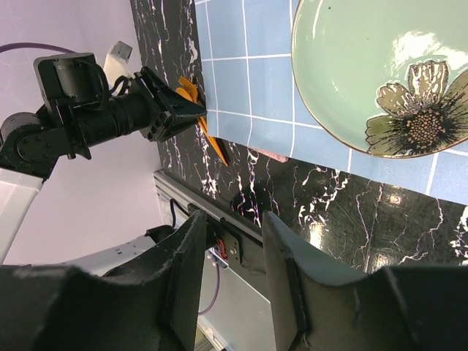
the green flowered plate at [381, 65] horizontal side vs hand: Right
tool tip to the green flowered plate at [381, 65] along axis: 16.2 centimetres
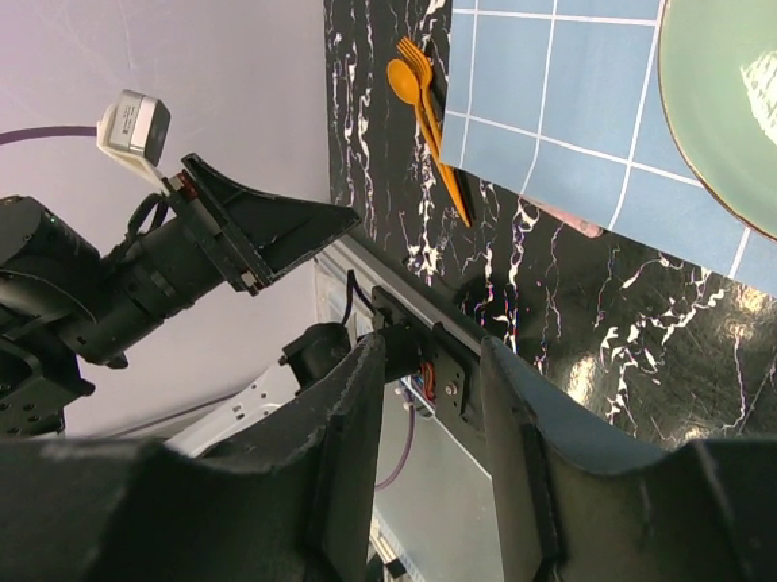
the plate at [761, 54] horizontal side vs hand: Right
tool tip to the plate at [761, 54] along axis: 16.3 centimetres
